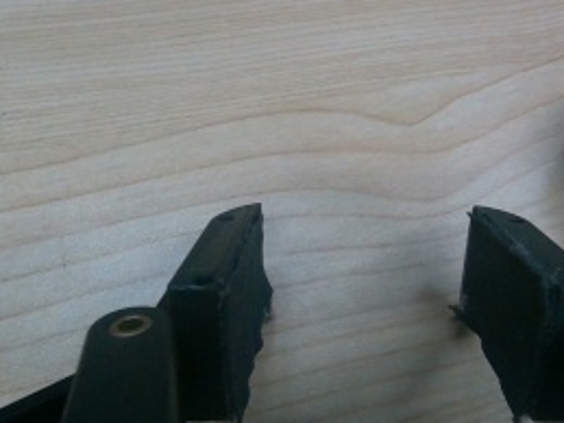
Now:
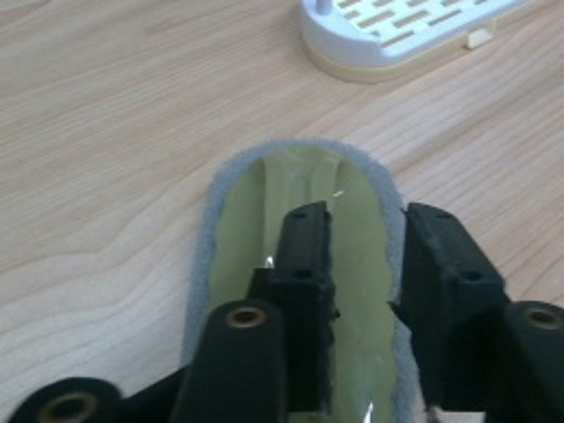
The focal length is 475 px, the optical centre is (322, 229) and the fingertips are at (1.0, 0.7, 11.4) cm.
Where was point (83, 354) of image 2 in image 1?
[376, 259]
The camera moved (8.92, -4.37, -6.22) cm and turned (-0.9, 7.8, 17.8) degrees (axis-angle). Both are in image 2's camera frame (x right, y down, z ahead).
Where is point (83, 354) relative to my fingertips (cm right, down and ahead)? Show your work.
Match in image 1: (376, 259)
Lens distortion: small
Without the rotation = (376, 259) rotated by (0.9, -7.8, -17.8) degrees = (317, 244)
Parallax in x = 317 − 83 = 234 px
Pixels from centre = 317 − 322 = -5 px
Depth = (focal length × move right − pixels from centre × move ahead) ÷ parallax = (475 × 8.92 − (-5) × (-6.22)) ÷ 234 = (4237 − 31.1) ÷ 234 = 4205.9 ÷ 234 = 18.0 cm
Right of the camera = (x − centre x) × depth ÷ focal length = (83 − 322) × 18.0 ÷ 475 = -9.1 cm
Down from the camera = (y − centre y) × depth ÷ focal length = (354 − 229) × 18.0 ÷ 475 = 4.7 cm
From the fingertips = (right, down, depth) − fingertips = (-9.1, 4.7, 18.0) − (1.0, 0.7, 11.4) = (-10.1, 4.0, 6.6) cm
Would closing now pinch that exact spot? no
